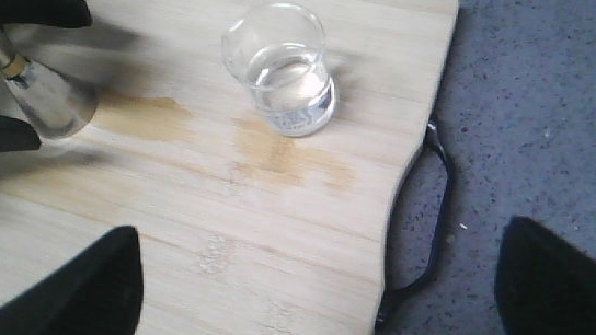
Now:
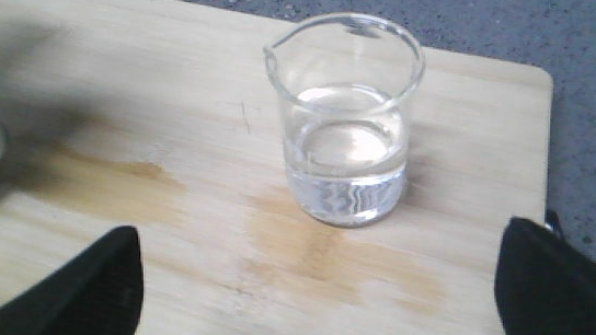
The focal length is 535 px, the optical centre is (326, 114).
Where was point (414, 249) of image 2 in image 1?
[339, 149]
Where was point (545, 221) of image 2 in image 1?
[428, 123]
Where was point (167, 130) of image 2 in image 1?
[176, 71]
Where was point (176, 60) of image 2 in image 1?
[176, 8]
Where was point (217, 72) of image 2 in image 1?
[207, 17]
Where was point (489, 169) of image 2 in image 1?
[396, 87]
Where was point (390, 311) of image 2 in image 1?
[320, 189]
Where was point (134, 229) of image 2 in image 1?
on the gripper
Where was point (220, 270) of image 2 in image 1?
[219, 170]
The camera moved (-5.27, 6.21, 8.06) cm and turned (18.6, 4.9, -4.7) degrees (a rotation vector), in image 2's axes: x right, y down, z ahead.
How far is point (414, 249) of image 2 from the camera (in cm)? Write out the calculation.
Same point in image 1: (339, 149)
Lens distortion: small
Corrected for the turn = (339, 149) rotated by (-18.6, -4.9, 4.7) degrees = (281, 333)
Parallax in x = 281 − 414 = -133 px
Pixels from centre = 281 − 326 = -45 px
Depth = (focal length × move right − pixels from centre × move ahead) ÷ parallax = (535 × (-5.27) − (-45) × 8.06) ÷ (-133) = (-2819.45 − (-362.7)) ÷ (-133) = -2456.75 ÷ (-133) = 18.5 cm
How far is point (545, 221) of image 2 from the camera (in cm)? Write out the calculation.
Same point in image 1: (428, 123)
Lens distortion: small
Corrected for the turn = (428, 123) rotated by (-18.6, -4.9, 4.7) degrees = (377, 310)
Parallax in x = 377 − 545 = -168 px
Pixels from centre = 377 − 326 = 51 px
Depth = (focal length × move right − pixels from centre × move ahead) ÷ parallax = (535 × (-5.27) − 51 × 8.06) ÷ (-168) = (-2819.45 − 411.06) ÷ (-168) = -3230.51 ÷ (-168) = 19.2 cm
